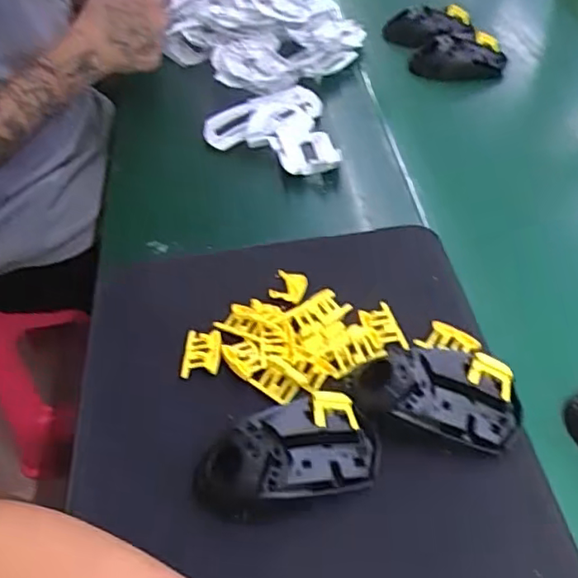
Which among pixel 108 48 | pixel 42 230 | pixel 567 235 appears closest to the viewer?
pixel 108 48

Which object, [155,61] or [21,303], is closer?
[155,61]

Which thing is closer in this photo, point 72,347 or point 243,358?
point 243,358

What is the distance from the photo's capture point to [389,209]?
69.1 centimetres

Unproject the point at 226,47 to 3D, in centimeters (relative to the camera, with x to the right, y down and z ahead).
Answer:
(-7.6, -29.6, 73.9)

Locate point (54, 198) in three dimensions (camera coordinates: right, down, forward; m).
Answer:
(-0.286, -0.110, 0.737)

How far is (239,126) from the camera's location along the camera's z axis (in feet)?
2.12

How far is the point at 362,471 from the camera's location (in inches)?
15.07

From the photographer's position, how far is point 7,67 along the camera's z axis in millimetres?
597

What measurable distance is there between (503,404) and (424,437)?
0.06 metres

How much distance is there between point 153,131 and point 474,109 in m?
0.62

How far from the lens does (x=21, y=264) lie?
2.480 ft

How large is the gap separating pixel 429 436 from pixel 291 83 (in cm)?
46.3

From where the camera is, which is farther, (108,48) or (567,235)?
(567,235)

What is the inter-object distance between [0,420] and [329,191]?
0.76 meters

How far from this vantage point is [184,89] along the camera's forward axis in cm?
78.9

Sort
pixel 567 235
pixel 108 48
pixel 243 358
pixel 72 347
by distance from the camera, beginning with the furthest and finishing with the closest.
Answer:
pixel 567 235, pixel 72 347, pixel 108 48, pixel 243 358

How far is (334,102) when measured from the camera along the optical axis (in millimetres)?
704

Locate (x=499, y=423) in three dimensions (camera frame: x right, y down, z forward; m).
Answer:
(0.138, 0.088, 0.395)

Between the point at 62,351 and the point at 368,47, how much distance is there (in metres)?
0.71

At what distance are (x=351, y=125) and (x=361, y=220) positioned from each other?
190mm

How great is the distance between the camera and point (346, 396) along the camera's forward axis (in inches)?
16.18

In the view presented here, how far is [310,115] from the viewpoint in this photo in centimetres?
68.6
